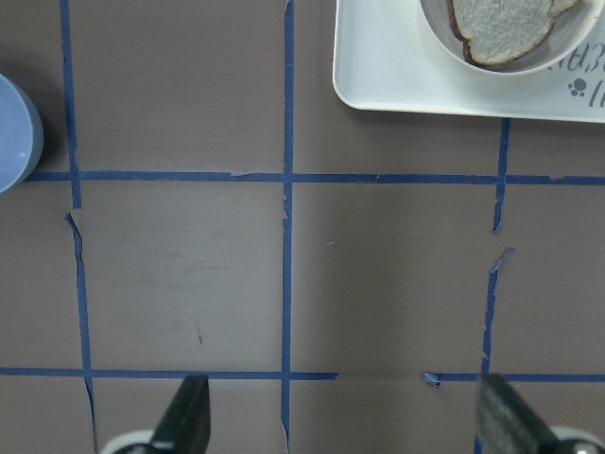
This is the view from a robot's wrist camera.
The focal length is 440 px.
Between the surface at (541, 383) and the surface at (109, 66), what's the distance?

~62cm

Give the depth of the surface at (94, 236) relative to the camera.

~51cm

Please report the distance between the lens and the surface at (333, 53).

~48cm

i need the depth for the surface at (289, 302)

~52cm

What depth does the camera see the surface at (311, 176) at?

~50cm

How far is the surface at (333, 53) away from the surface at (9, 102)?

~35cm

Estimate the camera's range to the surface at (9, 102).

~47cm

